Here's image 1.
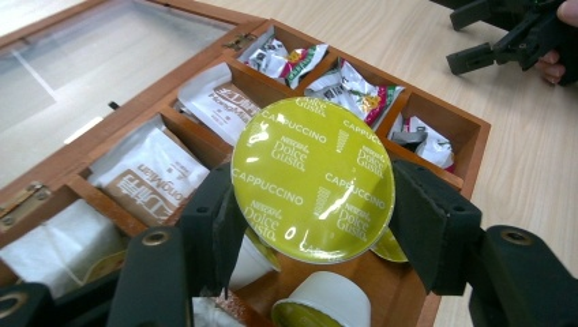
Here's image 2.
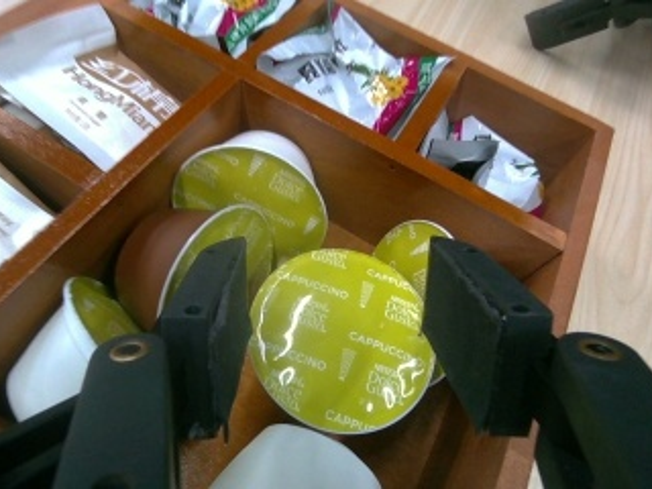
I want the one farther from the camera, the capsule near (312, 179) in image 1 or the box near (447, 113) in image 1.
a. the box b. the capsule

a.

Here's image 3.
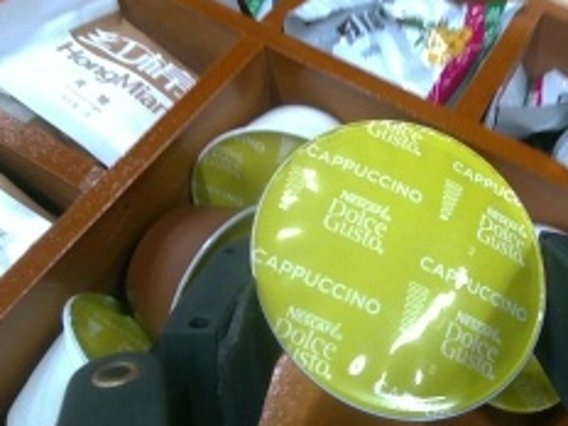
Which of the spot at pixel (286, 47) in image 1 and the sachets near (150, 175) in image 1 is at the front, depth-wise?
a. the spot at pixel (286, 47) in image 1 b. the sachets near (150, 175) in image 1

b.

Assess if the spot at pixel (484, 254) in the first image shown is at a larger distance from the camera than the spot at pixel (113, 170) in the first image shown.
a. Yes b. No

b.

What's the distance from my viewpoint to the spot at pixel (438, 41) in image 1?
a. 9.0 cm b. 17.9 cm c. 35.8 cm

c.

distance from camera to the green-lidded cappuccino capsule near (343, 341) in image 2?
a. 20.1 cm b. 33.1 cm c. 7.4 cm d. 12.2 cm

d.

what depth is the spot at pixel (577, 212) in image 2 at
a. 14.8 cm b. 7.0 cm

a.

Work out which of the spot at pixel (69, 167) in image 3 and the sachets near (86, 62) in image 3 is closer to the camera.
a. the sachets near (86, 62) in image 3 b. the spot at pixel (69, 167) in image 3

b.

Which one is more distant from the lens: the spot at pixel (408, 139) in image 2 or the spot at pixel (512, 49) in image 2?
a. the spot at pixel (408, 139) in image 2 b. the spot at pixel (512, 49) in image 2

b.

